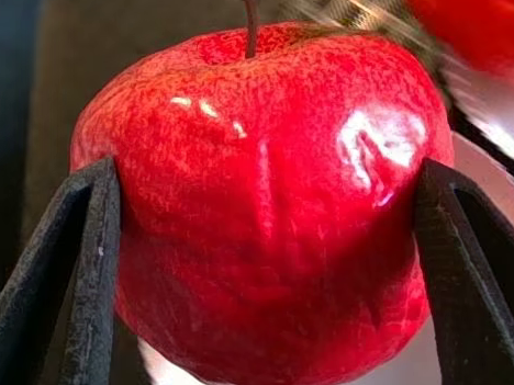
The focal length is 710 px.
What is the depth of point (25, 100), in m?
0.250
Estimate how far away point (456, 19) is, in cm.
15.3
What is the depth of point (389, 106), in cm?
10.2
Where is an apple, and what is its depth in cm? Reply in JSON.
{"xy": [268, 127], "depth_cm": 9.6}
